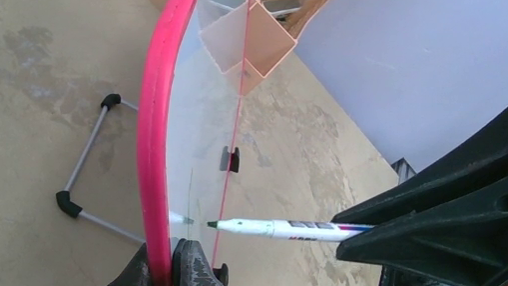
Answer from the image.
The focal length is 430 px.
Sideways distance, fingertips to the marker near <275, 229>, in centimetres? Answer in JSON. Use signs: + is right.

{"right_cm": 4.9}

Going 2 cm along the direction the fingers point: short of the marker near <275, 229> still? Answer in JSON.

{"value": true}

